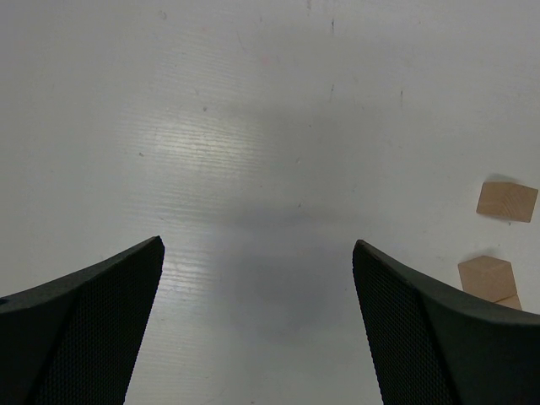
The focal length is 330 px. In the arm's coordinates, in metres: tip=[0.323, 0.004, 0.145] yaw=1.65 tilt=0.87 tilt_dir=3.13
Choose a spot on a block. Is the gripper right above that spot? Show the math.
Block: at (507, 200)
Spot straight below the gripper: (246, 221)
Offset right in the image ≈ 0.222 m
Offset up in the image ≈ 0.021 m
Image right, in the arm's axes = (cos(yaw), sin(yaw)) = (cos(1.65), sin(1.65)) = (-0.079, 0.997)
Image up, in the arm's axes = (-sin(yaw), cos(yaw)) = (-0.997, -0.079)
Move = offset right × image right + offset up × image up = 0.222 × (-0.079, 0.997) + 0.021 × (-0.997, -0.079) = (-0.038, 0.220) m
Target = tip + move = (0.323, 0.004) + (-0.038, 0.220) = (0.285, 0.224) m
Length of the move = √((-0.038)² + 0.220²) = 0.223 m
Lined up (within 0.02 m)? 0.223 ≥ 0.02, so no
